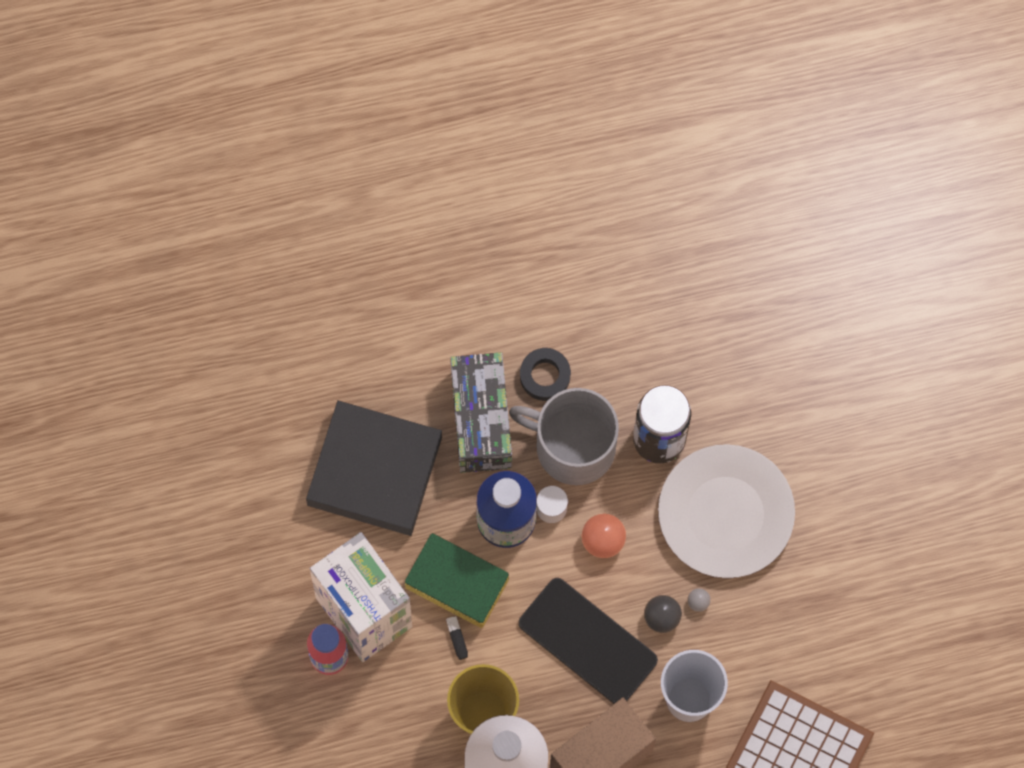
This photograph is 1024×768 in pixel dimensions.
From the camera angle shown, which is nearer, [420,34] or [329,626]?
[329,626]

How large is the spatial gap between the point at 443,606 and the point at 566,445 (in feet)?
0.769

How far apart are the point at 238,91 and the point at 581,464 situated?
62.0 cm

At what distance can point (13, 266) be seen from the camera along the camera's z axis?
4.456 meters

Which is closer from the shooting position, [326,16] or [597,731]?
[597,731]

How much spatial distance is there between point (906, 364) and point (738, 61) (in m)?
0.411

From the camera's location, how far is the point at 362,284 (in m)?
4.454

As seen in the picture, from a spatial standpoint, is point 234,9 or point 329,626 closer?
point 329,626

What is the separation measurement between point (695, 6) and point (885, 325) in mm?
443

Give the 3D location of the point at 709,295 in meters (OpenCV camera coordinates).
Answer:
(0.227, -0.102, 4.453)

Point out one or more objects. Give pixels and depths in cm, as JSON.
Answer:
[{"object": "box", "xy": [374, 468], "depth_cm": 436.1}, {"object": "cup", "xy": [693, 684], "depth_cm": 433.5}]

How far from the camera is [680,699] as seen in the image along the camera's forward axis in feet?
14.209

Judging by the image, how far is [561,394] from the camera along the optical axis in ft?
14.199

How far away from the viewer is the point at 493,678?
4.282 metres

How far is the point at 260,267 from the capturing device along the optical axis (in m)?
4.458

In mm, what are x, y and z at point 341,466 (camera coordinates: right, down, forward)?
(-192, 93, 4361)

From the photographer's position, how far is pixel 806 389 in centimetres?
442.6

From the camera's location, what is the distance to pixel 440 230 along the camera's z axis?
447.1 centimetres
